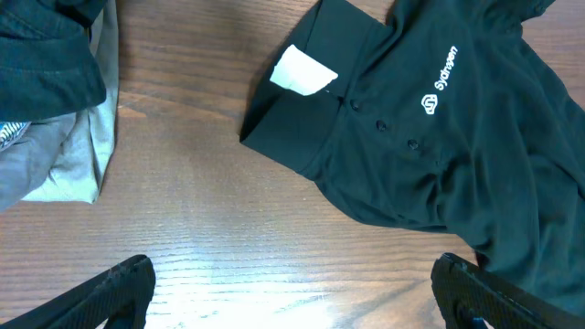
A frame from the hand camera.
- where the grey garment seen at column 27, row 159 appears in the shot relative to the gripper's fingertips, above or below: Above.
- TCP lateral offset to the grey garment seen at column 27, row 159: Left by 18cm.
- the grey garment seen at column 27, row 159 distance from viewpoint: 20cm.
